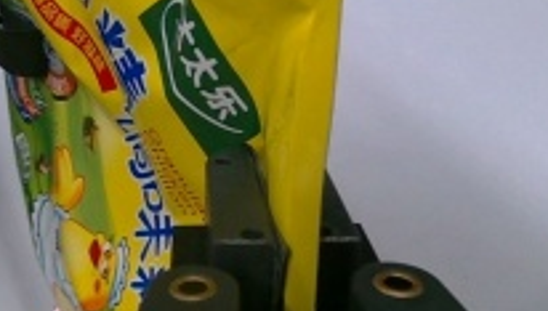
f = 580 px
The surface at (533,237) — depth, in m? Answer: around 0.280 m
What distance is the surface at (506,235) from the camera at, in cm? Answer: around 28.2 cm
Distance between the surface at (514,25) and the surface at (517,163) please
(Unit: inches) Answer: around 3.8 in
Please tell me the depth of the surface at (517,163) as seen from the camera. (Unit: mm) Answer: around 302 mm
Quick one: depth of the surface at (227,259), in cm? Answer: around 7.8 cm
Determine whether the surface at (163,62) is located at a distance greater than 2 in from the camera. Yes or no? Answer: yes
